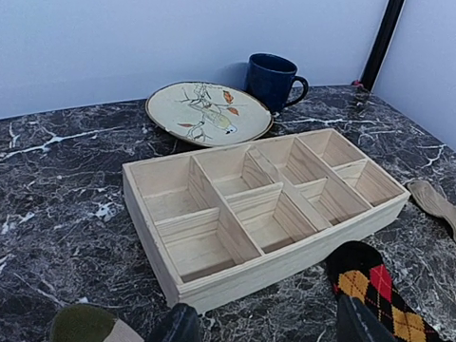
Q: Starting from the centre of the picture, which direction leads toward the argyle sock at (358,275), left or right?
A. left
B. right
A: B.
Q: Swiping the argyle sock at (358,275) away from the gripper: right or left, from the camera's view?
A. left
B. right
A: B.
